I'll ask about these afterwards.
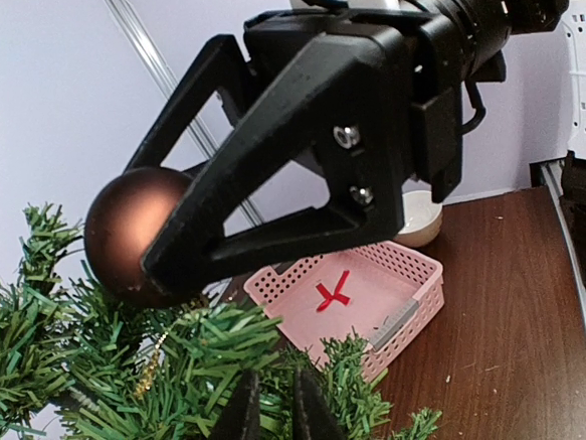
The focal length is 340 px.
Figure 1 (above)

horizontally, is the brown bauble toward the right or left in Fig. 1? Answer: left
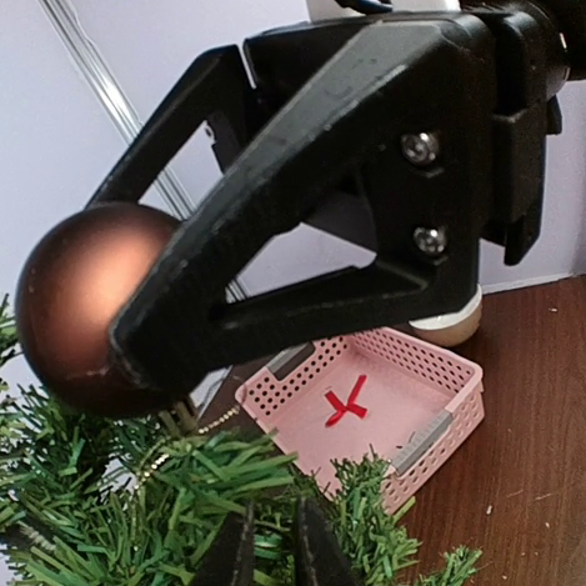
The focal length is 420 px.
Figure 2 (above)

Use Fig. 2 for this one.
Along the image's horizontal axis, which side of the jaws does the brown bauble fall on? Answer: left
